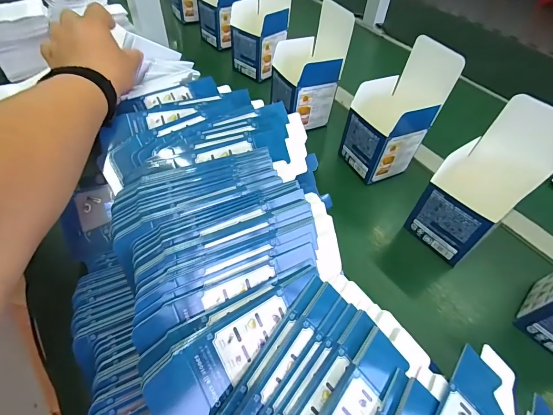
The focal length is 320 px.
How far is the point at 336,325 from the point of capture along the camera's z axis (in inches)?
10.59

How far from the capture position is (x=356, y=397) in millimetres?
240

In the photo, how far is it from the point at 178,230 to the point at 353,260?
284 mm

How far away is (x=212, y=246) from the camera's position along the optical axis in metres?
0.27

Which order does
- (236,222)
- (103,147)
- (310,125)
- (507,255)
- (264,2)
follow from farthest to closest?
1. (264,2)
2. (310,125)
3. (507,255)
4. (103,147)
5. (236,222)

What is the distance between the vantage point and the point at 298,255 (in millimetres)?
281

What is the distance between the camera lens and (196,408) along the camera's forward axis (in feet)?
0.75

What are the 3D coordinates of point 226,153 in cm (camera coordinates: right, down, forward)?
(-5.6, -6.0, 34.7)

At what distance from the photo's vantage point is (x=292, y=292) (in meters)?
0.27

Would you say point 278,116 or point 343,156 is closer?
point 278,116

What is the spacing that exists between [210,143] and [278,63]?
0.26 m

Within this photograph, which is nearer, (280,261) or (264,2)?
(280,261)

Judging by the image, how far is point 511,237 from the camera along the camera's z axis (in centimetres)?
44.8

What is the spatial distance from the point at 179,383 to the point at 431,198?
33.6 cm

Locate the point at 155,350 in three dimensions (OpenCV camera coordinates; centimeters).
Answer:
(-9.1, 10.7, 23.6)

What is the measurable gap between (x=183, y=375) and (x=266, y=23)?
0.58m

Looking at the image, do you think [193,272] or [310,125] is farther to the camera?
[310,125]

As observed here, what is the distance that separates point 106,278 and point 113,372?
0.09 m

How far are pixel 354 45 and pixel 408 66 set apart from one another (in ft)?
1.52

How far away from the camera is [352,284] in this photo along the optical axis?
0.977ft

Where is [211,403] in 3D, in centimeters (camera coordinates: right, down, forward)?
(-4.8, 14.3, 23.2)

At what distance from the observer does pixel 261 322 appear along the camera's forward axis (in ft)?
0.84

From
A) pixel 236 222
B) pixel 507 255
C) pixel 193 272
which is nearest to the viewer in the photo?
pixel 193 272
